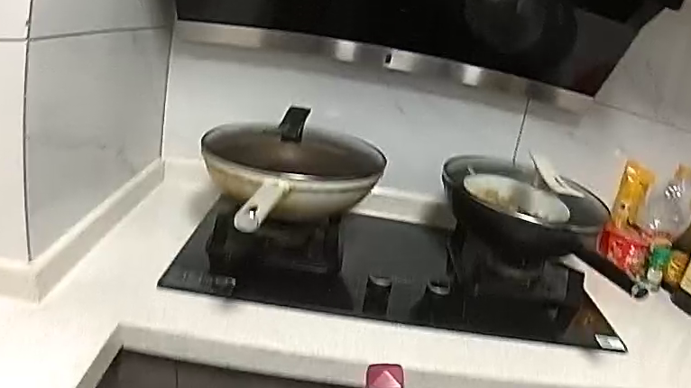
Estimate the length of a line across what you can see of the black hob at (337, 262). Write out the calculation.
Actual span ≈ 71.3 cm
Opposite edges: (187, 241), (588, 298)
Span in the image = √((588 − 187)² + (298 − 241)²) = 405 px
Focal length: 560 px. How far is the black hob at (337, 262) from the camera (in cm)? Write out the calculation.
Distance = focal length × actual span ÷ span in the image = 560 × 71.3 ÷ 405 = 98.6 cm
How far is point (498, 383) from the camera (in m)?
0.742
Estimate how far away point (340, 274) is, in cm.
91.7
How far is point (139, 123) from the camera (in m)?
0.983
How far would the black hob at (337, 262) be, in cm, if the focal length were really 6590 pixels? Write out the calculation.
Distance = focal length × actual span ÷ span in the image = 6590 × 71.3 ÷ 405 = 1160.2 cm
